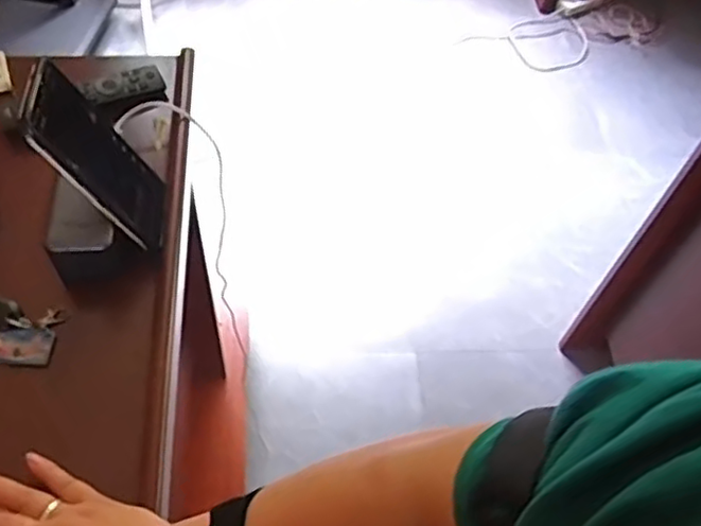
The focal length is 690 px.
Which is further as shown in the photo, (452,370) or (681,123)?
(681,123)

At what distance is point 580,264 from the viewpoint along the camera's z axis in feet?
5.663

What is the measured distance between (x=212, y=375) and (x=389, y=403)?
16.98 inches

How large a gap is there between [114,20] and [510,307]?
4.702 ft

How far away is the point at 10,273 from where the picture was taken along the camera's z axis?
0.593 meters

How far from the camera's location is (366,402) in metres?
1.459

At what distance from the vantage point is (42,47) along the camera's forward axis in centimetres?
188.9

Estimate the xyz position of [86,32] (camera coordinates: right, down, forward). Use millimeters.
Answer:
(-748, -645, 1929)

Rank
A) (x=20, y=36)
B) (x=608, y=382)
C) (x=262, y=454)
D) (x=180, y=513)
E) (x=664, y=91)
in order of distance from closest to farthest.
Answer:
1. (x=608, y=382)
2. (x=180, y=513)
3. (x=262, y=454)
4. (x=20, y=36)
5. (x=664, y=91)

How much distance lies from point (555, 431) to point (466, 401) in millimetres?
1253

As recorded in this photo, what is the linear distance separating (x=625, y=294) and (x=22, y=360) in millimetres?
1063

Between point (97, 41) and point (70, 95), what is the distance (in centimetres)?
160.3

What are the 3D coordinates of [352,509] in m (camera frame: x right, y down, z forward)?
(0.000, 0.118, 0.325)

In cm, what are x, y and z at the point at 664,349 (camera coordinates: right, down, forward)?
(54.6, 15.6, 126.2)

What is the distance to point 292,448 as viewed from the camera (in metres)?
1.416

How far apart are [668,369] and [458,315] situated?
1426mm

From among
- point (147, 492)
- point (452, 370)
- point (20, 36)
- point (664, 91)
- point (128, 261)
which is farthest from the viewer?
point (664, 91)

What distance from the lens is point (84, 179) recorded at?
51.0 centimetres

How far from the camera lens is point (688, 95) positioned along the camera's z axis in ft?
6.581

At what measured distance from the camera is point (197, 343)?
1155mm

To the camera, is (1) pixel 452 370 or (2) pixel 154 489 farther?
(1) pixel 452 370

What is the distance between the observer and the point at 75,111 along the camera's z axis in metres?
0.520
